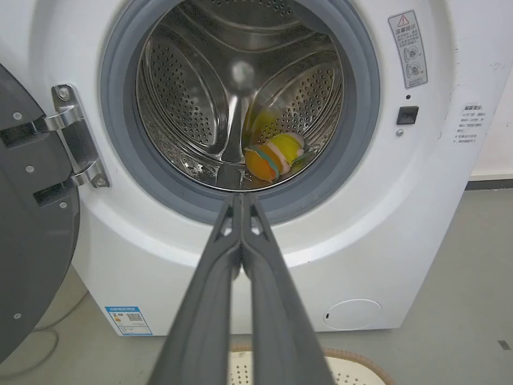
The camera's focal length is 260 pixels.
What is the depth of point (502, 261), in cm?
68.9
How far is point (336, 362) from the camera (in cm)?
39.9
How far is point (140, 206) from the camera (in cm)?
40.2
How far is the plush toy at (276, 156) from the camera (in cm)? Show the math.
True size: about 15.7 cm
Endpoints: (248, 169), (303, 146)
Apparent size = sqrt((303 - 248)^2 + (169 - 146)^2) = 60 px
Depth = focal length * true size / apparent size = 260 * 15.7 / 60 = 68.0 cm
